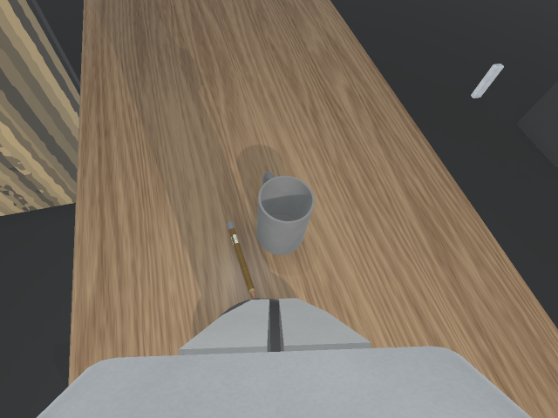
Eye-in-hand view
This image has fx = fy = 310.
### From this vantage point, how far off is point column 554, row 162? Give it in centimetres.
172.1

### Estimate depth: point column 234, row 171. Give it in centimetres.
56.6

### Check whether the distance from the camera to the mug at pixel column 283, row 206 is below 93 cm. Write 1 for yes and 0 for no.
1

